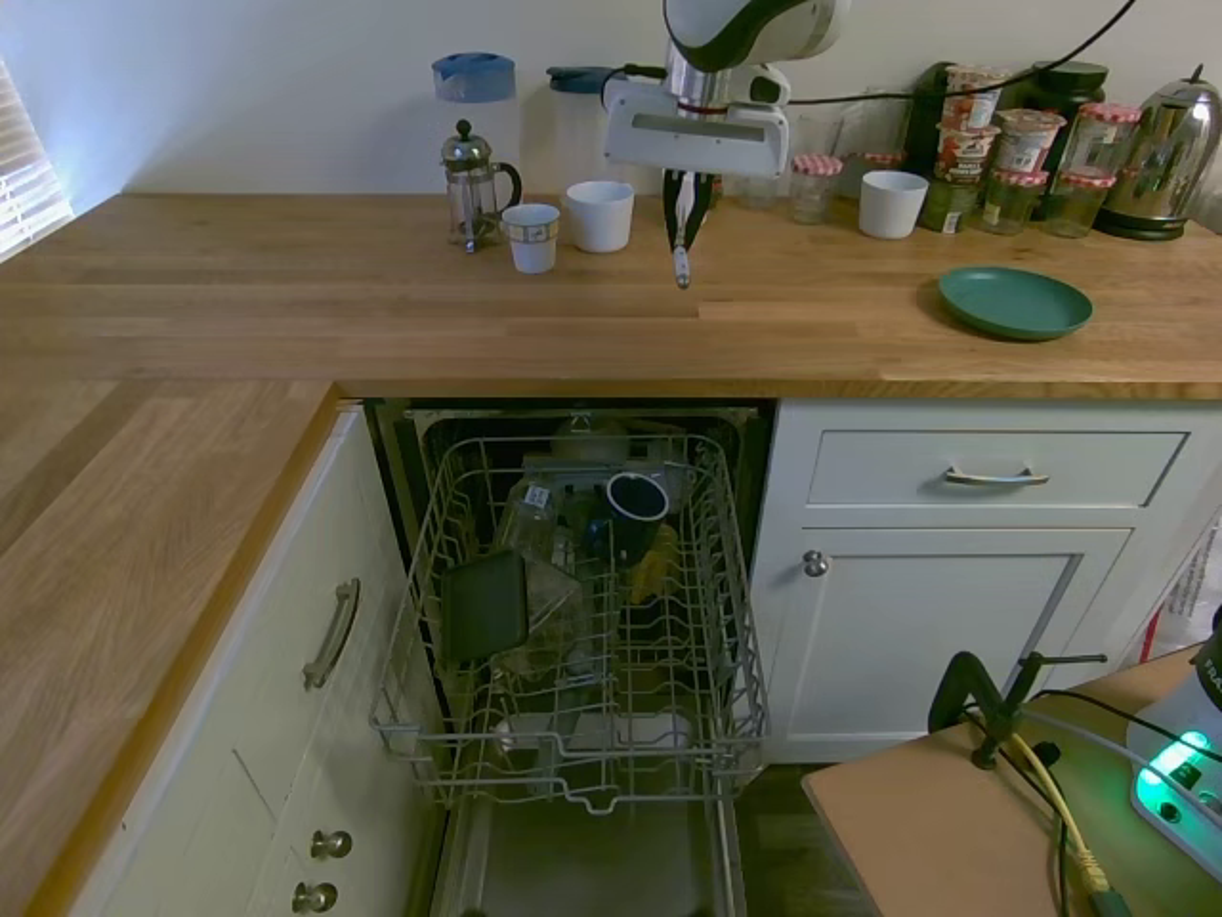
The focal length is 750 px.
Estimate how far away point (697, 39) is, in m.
0.600
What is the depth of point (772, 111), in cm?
75.6
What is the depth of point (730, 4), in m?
0.572
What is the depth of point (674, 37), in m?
0.616
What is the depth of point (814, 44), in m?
0.655
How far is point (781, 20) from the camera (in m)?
0.600
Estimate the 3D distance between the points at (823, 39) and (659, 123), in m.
0.184
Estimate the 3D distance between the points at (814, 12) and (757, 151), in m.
0.176
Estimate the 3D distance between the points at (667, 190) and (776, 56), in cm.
20.7
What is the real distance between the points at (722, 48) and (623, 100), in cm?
18.7
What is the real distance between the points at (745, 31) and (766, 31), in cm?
2.3
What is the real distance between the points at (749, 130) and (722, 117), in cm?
3.2
